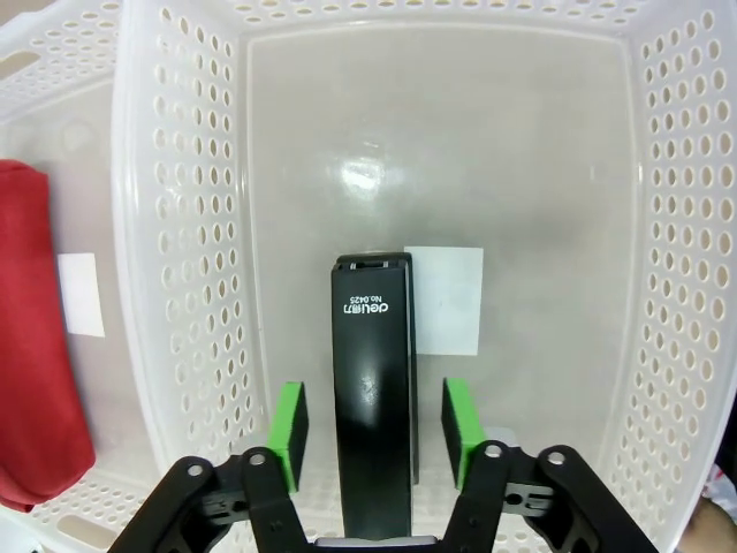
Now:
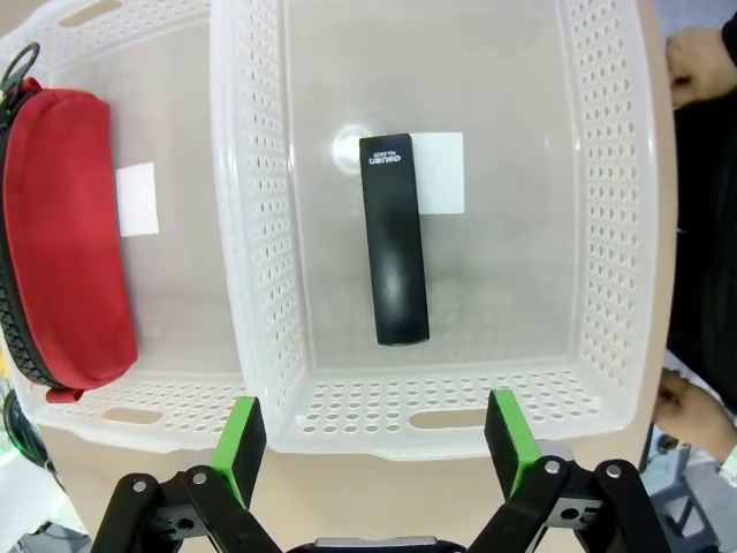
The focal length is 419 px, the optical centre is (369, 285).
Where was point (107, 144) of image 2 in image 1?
[44, 225]
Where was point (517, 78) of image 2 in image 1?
[566, 170]
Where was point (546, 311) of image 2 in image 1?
hidden
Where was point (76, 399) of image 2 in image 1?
[27, 510]
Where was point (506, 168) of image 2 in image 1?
[538, 298]
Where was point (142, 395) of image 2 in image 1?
[99, 504]
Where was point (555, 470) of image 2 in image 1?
on the gripper
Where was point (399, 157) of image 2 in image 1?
[386, 306]
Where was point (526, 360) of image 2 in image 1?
hidden
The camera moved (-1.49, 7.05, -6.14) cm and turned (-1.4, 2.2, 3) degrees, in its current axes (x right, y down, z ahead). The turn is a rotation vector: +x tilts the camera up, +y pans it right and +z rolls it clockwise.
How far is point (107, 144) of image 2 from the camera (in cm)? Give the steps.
In image 1: (44, 225)
Lens distortion: too large to triangulate
Estimated depth ~ 24.7 cm
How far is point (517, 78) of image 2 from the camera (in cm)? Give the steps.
In image 1: (566, 170)
Lens distortion: too large to triangulate
Estimated depth ~ 23.1 cm
